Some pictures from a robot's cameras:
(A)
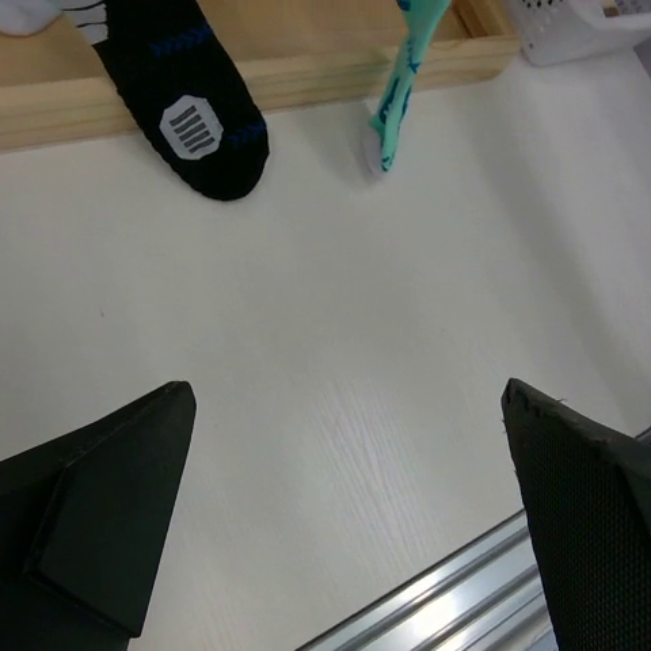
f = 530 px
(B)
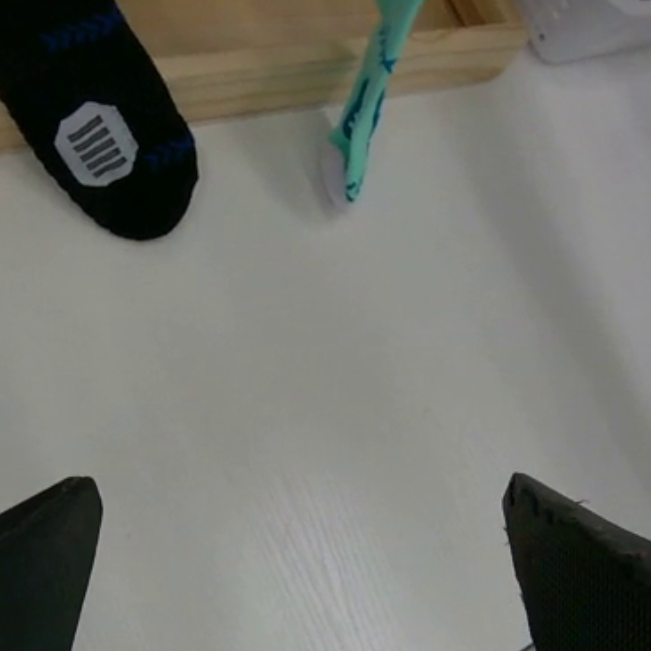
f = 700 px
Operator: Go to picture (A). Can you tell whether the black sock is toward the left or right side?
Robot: left
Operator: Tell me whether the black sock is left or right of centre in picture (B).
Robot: left
